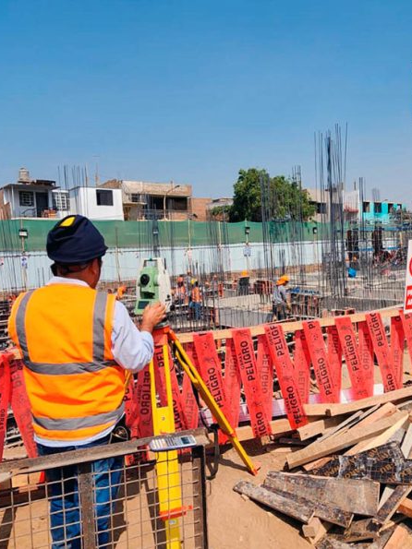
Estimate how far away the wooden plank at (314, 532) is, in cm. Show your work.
Opposite edges: (323, 522), (306, 540)
True size: about 18.1 cm
Size in pixels = sqrt((323 - 306)^2 + (540 - 522)^2) = 25 px
Focal length: about 450 px
Distance = focal length * true size / size in pixels = 450 * 18.1 / 25 = 325.8 cm
